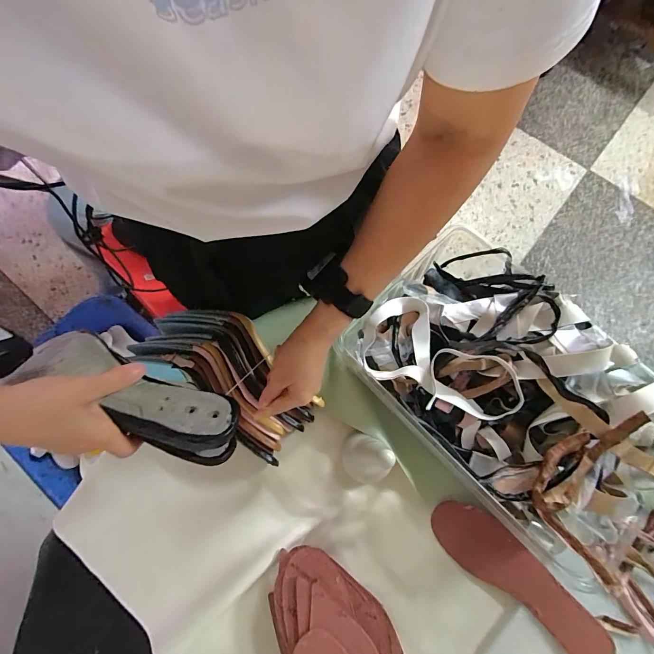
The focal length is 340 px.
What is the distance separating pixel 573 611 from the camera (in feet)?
1.338

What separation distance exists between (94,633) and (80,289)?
3.886 feet

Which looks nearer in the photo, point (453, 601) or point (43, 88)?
point (43, 88)

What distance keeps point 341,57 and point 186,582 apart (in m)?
0.542

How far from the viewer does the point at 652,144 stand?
148.0 cm

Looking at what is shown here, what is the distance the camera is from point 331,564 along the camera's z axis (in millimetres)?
403

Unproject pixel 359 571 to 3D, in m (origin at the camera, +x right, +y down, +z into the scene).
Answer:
(0.041, 0.306, 0.423)

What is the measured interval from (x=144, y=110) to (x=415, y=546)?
0.519m

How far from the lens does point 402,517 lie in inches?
17.58

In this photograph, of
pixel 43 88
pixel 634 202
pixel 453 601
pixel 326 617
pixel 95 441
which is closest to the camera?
pixel 43 88

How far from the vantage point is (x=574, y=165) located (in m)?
1.446

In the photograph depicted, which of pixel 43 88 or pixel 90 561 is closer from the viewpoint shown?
pixel 43 88

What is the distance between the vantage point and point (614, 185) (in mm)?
1402

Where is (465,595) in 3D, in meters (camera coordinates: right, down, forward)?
(0.175, 0.339, 0.427)

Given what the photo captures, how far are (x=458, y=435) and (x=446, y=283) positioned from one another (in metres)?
0.218

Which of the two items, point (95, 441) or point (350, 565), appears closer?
point (95, 441)

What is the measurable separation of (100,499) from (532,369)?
57.6 centimetres

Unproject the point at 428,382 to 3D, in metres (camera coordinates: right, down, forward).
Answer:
(0.132, 0.072, 0.438)

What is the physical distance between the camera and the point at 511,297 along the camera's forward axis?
0.451 metres

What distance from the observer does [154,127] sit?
0.516ft

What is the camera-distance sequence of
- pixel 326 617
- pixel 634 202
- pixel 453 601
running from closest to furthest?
1. pixel 326 617
2. pixel 453 601
3. pixel 634 202

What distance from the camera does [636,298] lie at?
1287 millimetres

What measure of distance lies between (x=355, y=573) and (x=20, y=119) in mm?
512
